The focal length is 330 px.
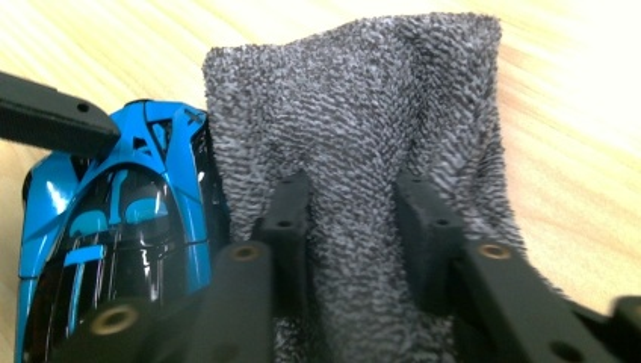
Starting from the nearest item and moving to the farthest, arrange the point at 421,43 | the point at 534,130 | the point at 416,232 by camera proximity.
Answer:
the point at 416,232
the point at 421,43
the point at 534,130

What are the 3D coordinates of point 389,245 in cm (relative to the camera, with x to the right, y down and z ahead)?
(1.8, 1.7, 8.6)

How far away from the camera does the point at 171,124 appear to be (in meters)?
0.115

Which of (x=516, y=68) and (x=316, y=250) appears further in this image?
(x=516, y=68)

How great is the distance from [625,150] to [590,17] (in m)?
0.060

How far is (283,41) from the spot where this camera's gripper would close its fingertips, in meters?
0.082

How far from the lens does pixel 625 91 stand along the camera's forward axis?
122 mm

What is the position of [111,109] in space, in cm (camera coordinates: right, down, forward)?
(-9.4, -3.2, 14.7)

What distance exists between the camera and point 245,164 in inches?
3.64

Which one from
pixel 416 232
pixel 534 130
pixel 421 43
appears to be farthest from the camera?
pixel 534 130

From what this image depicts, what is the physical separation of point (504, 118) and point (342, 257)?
0.086 metres

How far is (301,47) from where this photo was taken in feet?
0.343

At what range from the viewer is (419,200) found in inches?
3.16

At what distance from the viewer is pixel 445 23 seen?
0.094m

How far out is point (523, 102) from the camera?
0.125m

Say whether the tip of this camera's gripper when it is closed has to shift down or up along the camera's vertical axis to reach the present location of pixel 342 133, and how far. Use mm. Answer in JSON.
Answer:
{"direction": "up", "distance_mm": 20}

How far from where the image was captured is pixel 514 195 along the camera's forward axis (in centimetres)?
11.2

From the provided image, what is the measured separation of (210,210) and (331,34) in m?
0.068

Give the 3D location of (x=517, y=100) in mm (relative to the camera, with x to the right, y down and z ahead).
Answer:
(76, -31, 126)

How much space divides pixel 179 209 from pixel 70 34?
134 mm

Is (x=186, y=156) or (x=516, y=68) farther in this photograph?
(x=516, y=68)

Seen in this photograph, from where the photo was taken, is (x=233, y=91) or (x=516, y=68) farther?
(x=516, y=68)

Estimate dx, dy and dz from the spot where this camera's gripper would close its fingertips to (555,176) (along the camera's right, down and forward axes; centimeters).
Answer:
(7.4, -0.8, 0.2)

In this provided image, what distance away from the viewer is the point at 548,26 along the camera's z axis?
0.135 metres

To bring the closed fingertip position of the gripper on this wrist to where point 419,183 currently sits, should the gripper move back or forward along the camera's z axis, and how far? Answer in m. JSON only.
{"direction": "back", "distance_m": 0.024}

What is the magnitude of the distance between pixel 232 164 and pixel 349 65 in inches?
1.76
